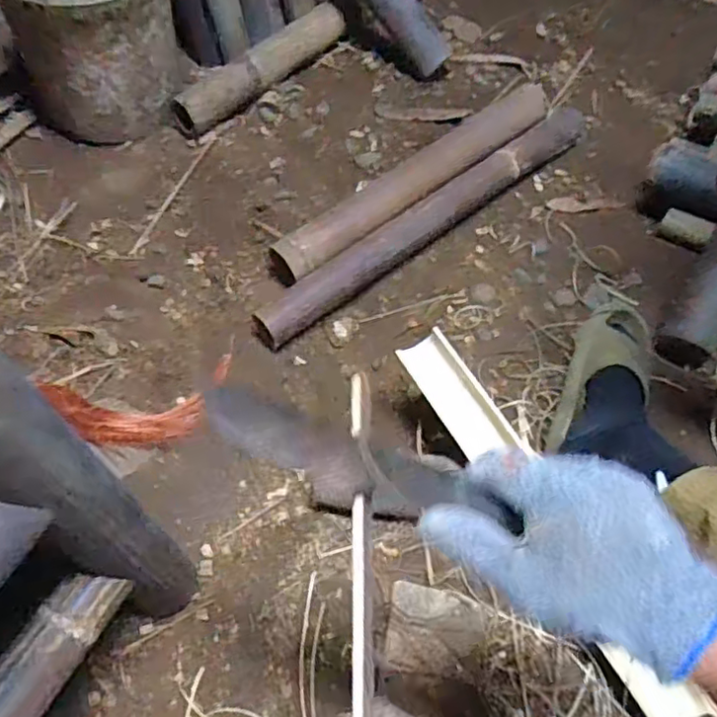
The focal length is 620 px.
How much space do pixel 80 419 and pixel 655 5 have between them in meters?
1.814

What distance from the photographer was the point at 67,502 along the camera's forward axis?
46.1cm

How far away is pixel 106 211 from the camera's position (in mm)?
1085

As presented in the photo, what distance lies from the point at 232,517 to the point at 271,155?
0.678 meters

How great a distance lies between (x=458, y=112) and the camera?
1153mm

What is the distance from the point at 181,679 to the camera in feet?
2.156

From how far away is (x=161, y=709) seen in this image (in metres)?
0.644

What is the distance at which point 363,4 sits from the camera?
126.9 centimetres

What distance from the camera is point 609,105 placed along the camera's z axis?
1.190m

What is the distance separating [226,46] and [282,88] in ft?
0.464

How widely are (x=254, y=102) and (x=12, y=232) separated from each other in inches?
19.98

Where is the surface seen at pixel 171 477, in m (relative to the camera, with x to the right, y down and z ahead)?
(-0.234, 0.149, 0.782)

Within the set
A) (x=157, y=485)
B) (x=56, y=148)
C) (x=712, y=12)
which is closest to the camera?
(x=157, y=485)

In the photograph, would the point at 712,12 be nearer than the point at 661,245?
No

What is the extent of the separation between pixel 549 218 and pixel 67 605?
0.858 meters

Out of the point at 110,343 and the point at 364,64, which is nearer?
the point at 110,343

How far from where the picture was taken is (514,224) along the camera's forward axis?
1.016 m

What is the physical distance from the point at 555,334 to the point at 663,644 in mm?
631

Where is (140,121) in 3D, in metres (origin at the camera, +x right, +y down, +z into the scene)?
(-0.406, -0.441, 1.164)

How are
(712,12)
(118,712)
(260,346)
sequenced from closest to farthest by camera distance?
(118,712) → (260,346) → (712,12)

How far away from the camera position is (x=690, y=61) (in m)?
1.555

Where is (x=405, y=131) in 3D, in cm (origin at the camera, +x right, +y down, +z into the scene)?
(8.6, -41.5, 114.5)

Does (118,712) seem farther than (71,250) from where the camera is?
No
